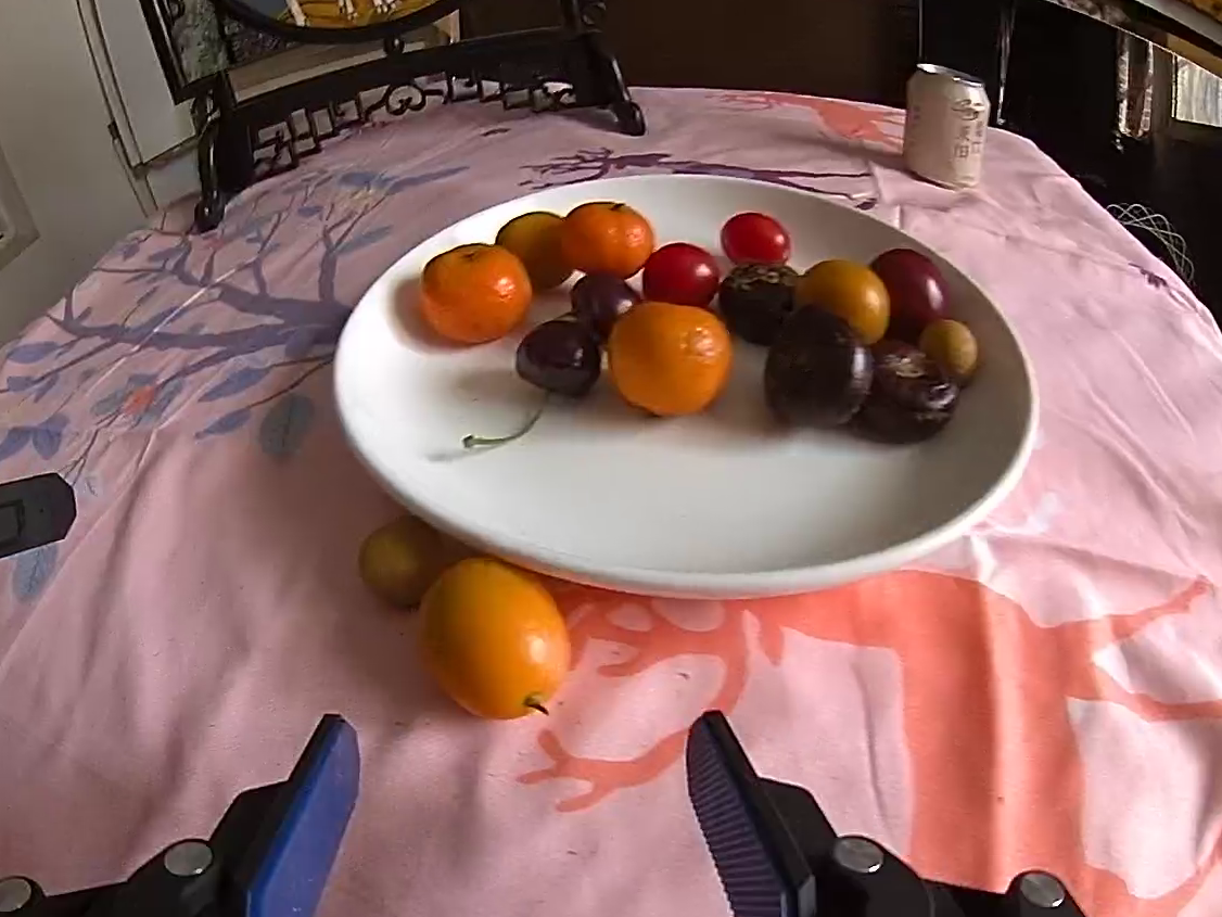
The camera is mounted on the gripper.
If the drink can near column 949, row 104 shifted slightly right in the frame, would the horizontal distance between the drink can near column 949, row 104 and the orange-yellow fruit near column 496, row 649 shrink?
No
If the robot kept only the right half of the image, would the drink can near column 949, row 104 still be visible?
Yes
If you crop this photo from the top edge downward, is the drink can near column 949, row 104 the last of the two to be cut away, compared with the orange-yellow fruit near column 496, row 649?
No
Adding atmospheric haze in post, where far objects fade toward gray, which of the drink can near column 949, row 104 or the orange-yellow fruit near column 496, row 649 would fade more toward gray?
The drink can
